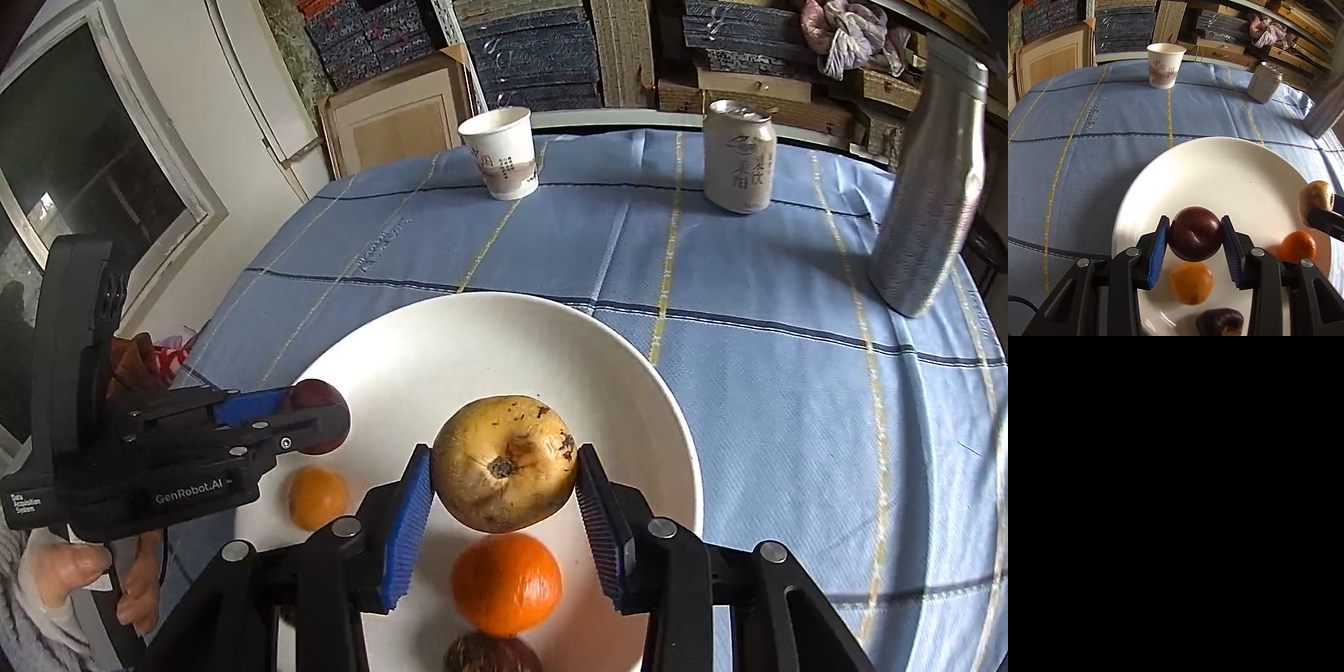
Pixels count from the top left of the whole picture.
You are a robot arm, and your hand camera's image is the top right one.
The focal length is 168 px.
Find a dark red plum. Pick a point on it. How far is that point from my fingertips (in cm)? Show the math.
Where the fingertips would meet: at (1194, 223), depth ≈ 13.1 cm
Dark red plum: at (1195, 237), depth ≈ 10.2 cm
Forward = object depth - fingertip depth = 10.2 - 13.1 = -2.9 cm
Right of the fingertips ≈ 0.1 cm
Down from the fingertips ≈ 0.2 cm
Distance = sqrt(forward^2 + right^2 + down^2) = sqrt((-2.9)^2 + 0.1^2 + 0.2^2) = 2.9 cm
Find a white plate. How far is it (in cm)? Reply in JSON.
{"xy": [1223, 169], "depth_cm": 20.6}
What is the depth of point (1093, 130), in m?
0.212
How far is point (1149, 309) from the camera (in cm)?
10.4
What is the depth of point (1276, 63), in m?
0.940
